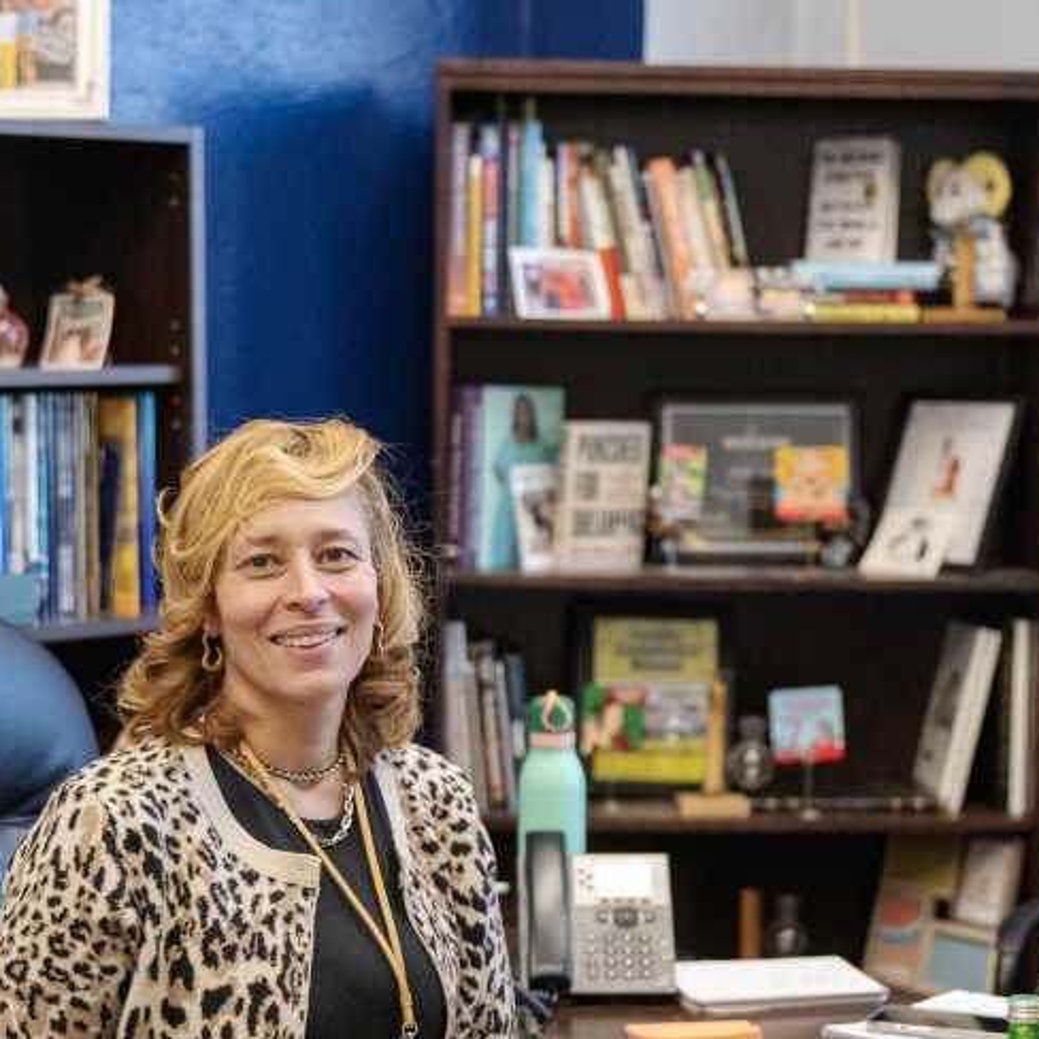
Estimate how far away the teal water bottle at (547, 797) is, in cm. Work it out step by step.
Edge pixels: (555, 690), (518, 881)
Physical size across the line of sight: about 22.6 cm
Size in pixels = sqrt((555 - 518)^2 + (881 - 690)^2) = 195 px
Focal length: about 2990 px
Distance from the camera = focal length * physical size / size in pixels = 2990 * 22.6 / 195 = 346.5 cm
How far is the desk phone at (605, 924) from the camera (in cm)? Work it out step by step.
Edge pixels: (555, 831), (555, 995)
Physical size across the line of sight: about 18.2 cm
Size in pixels = 995 - 831 = 164 px
Distance from the camera = focal length * physical size / size in pixels = 2990 * 18.2 / 164 = 331.8 cm
